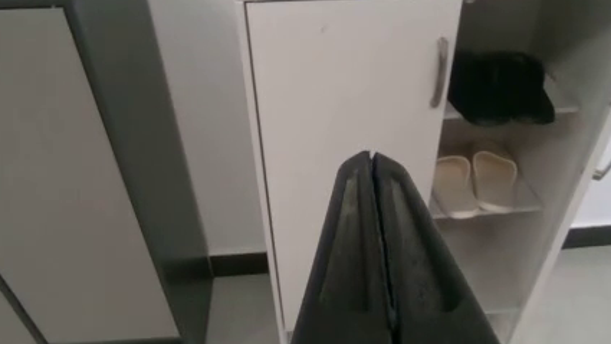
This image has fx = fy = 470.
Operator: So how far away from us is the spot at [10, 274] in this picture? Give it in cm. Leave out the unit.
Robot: 74.9
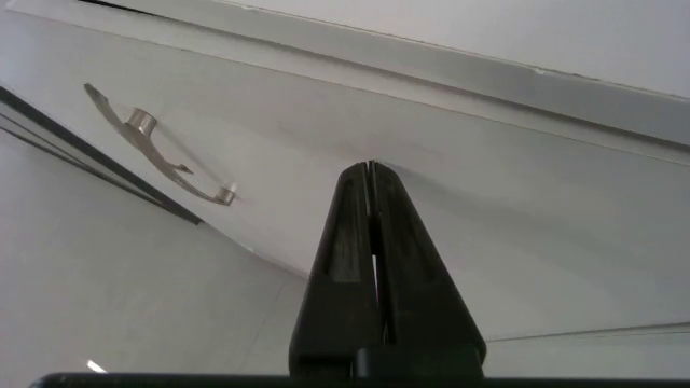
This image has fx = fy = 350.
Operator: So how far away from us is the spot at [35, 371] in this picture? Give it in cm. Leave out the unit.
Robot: 89.4
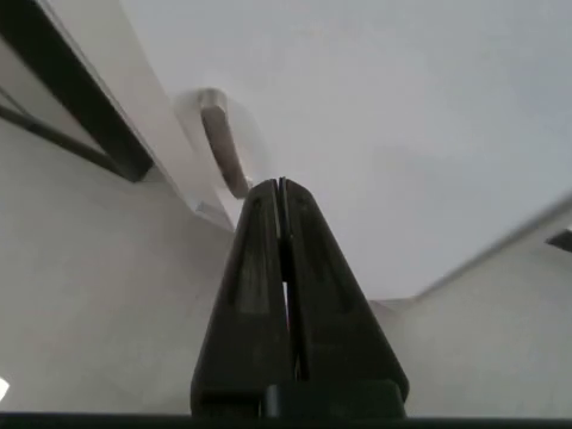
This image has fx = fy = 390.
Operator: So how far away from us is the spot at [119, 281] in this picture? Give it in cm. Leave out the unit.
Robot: 90.2
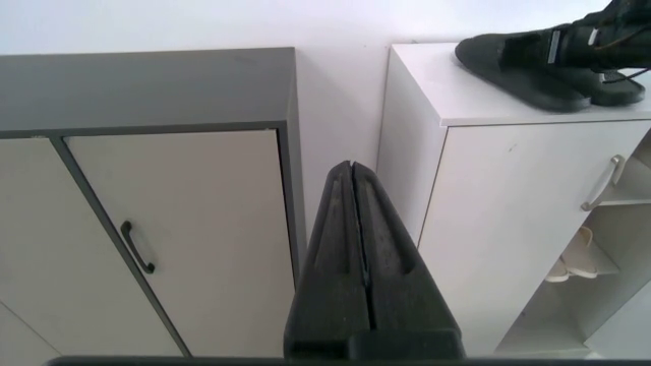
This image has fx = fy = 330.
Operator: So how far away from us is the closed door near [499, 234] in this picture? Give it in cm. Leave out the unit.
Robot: 49.2
